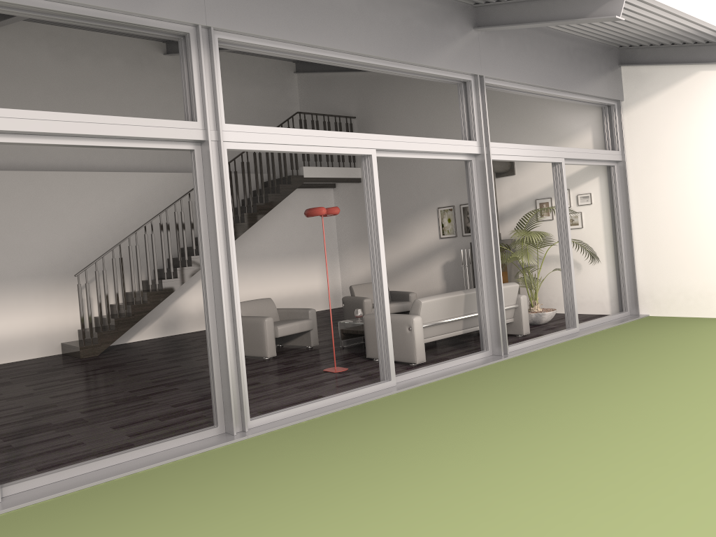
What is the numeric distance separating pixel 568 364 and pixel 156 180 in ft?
26.7

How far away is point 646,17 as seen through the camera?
6600mm

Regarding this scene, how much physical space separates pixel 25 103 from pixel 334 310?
708 centimetres

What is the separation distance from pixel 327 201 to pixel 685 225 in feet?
24.8

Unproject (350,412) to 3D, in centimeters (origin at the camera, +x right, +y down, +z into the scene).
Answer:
(-6, 136, 501)

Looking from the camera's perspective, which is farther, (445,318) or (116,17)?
(445,318)

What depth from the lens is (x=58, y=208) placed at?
33.6 feet

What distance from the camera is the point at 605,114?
8.88m

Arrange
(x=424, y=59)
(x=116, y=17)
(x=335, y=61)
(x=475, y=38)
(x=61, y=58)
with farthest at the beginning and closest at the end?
(x=61, y=58) > (x=475, y=38) > (x=424, y=59) > (x=335, y=61) > (x=116, y=17)

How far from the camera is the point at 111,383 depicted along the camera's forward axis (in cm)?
717

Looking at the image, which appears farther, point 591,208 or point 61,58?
point 61,58

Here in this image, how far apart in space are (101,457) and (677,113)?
7.94 meters

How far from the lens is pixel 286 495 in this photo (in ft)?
11.2

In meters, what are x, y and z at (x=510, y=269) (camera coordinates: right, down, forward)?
(2.40, 0.39, 9.74)

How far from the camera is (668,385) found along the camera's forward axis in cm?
500

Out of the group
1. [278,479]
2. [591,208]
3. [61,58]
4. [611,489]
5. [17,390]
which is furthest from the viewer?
[61,58]

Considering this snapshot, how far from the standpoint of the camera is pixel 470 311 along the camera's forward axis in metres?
7.32

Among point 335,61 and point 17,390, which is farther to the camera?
point 17,390

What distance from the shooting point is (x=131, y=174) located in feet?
36.2

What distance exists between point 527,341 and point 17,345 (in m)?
7.76

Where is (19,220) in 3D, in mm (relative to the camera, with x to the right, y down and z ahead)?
(-5383, -380, 9845)

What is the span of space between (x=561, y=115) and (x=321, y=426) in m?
6.86

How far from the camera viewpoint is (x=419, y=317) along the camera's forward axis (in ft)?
21.8
